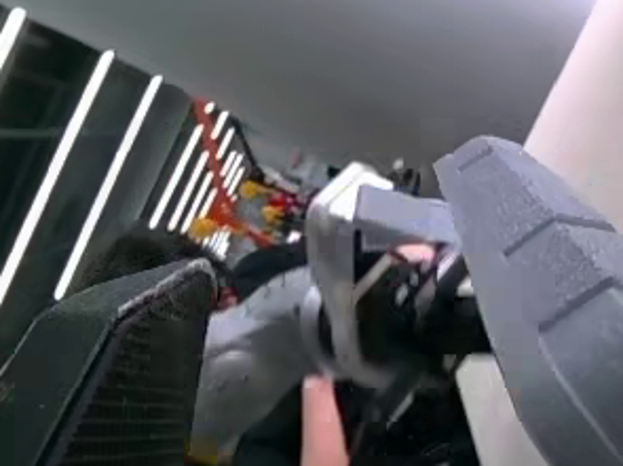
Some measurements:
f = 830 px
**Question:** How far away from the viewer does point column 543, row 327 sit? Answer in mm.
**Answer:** The camera is 91 mm from point column 543, row 327.

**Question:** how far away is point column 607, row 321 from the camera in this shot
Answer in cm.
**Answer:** The camera is 8.6 cm from point column 607, row 321.

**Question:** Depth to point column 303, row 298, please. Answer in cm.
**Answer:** The depth is 42.0 cm.

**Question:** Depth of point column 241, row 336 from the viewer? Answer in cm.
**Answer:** About 44.4 cm.

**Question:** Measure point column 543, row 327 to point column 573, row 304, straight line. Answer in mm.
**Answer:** Around 4 mm.

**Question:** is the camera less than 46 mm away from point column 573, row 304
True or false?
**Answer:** false

